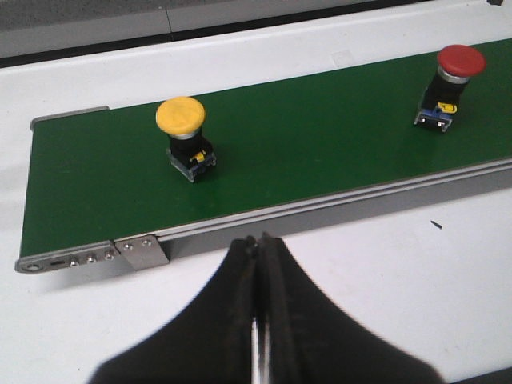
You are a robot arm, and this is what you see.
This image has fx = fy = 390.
The yellow button seen at (180, 115) width (m)? Leave out the unit.
0.038
How much distance separates the camera from the red button seen at (461, 60) (m)? Leave out the unit.
0.338
What distance is the green conveyor belt from the camera at (m)? Leave out the unit.
0.385
